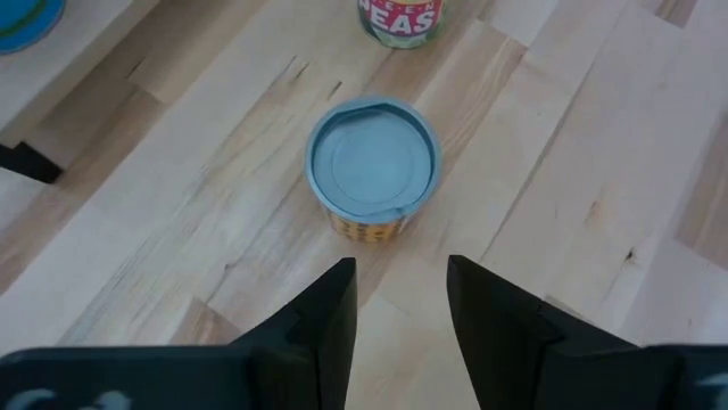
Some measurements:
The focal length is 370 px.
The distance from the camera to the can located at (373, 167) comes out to 7.2 in.
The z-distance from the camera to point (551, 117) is 9.8 in.
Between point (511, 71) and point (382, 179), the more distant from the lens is point (511, 71).
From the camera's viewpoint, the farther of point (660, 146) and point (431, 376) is point (660, 146).
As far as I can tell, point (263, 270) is 8.6 in from the camera.
